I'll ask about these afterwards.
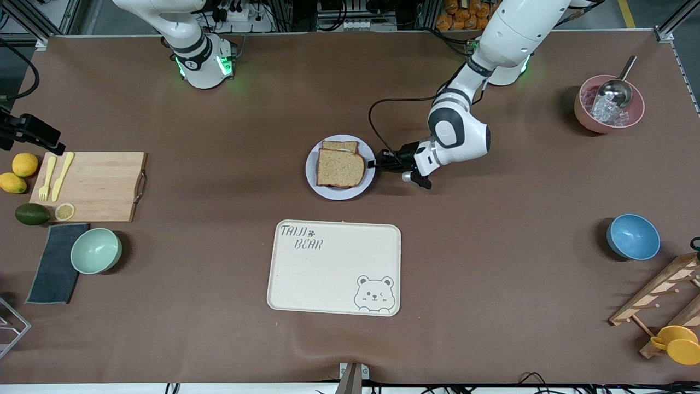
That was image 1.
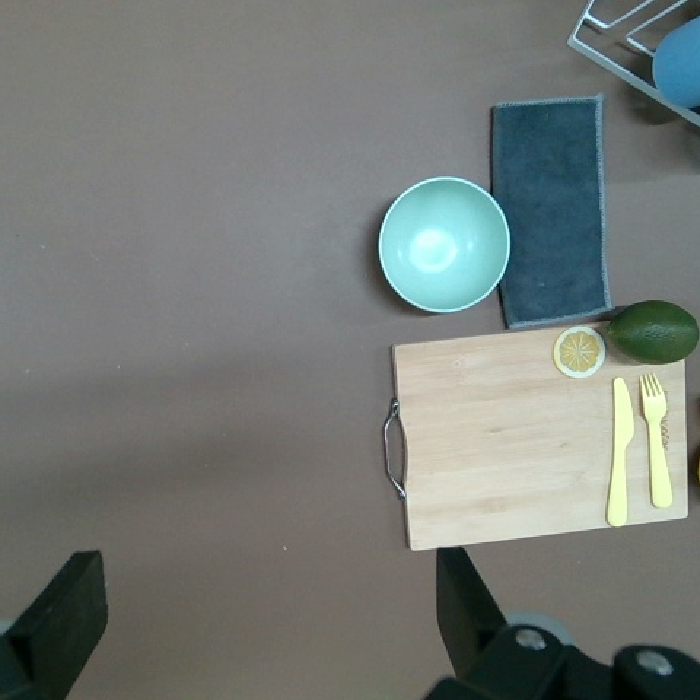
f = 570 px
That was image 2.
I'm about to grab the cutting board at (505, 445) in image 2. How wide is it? Approximately 32.5 cm.
